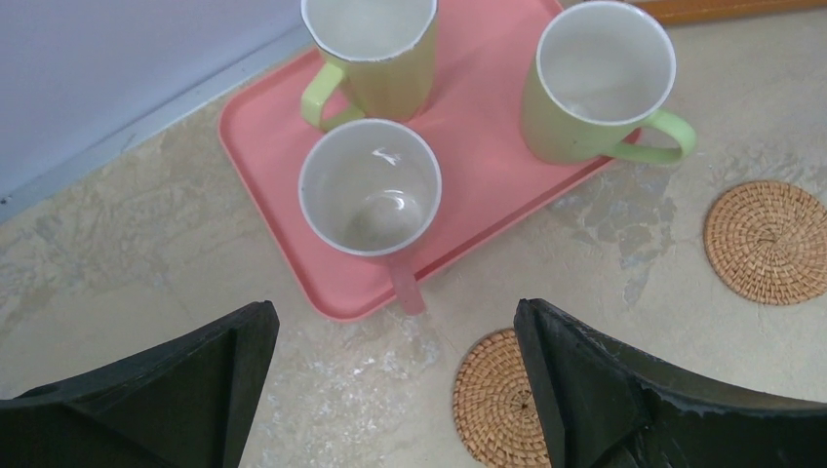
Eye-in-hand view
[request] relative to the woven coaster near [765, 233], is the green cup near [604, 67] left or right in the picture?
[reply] left
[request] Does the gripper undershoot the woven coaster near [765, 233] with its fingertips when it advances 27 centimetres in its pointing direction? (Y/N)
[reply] N
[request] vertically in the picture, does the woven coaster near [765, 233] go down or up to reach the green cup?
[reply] up
